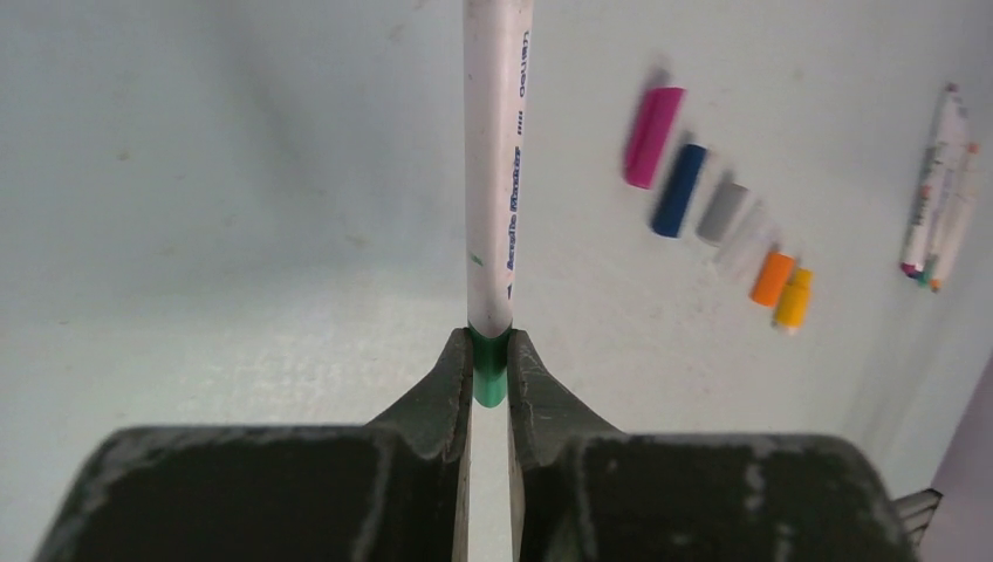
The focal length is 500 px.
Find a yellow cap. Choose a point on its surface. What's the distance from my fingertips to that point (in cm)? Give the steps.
Where the fingertips would meet: at (491, 342), depth: about 14.9 cm
Yellow cap: at (791, 310), depth: about 30.0 cm
Forward = object depth - fingertip depth = 30.0 - 14.9 = 15.1 cm
Right of the fingertips: about 17.7 cm
Down from the fingertips: about 0.0 cm
Distance = sqrt(forward^2 + right^2 + down^2) = sqrt(15.1^2 + 17.7^2 + 0.0^2) = 23.3 cm
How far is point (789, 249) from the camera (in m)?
0.295
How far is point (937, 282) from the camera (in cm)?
40.9
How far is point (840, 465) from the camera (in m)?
0.033
